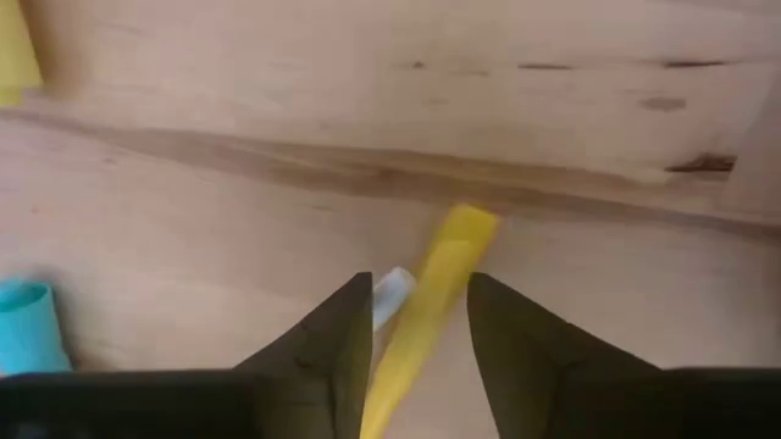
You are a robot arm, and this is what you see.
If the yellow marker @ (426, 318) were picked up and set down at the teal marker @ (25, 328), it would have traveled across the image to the left.
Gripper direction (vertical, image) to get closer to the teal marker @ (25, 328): down.
